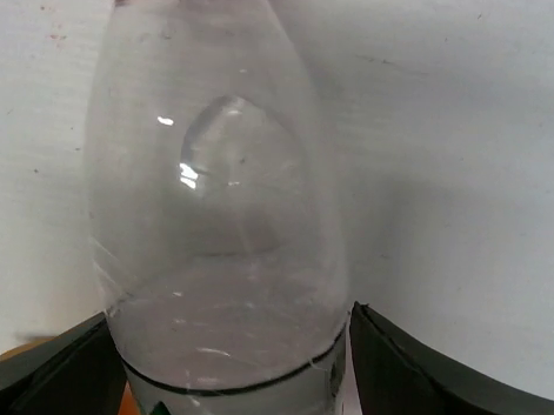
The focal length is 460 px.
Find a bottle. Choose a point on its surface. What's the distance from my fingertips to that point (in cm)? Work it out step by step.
Where the fingertips would meet: at (241, 314), depth: about 14.9 cm
Bottle: at (218, 243), depth: about 14.7 cm
Ahead = object depth - fingertip depth = 14.7 - 14.9 = -0.2 cm
Right of the fingertips: about -0.7 cm
Down from the fingertips: about -2.3 cm
Straight-line distance = sqrt(ahead^2 + right^2 + down^2) = sqrt((-0.2)^2 + (-0.7)^2 + (-2.3)^2) = 2.4 cm
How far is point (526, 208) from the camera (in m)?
0.14
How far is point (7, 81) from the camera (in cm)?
13.1
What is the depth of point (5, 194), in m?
0.15
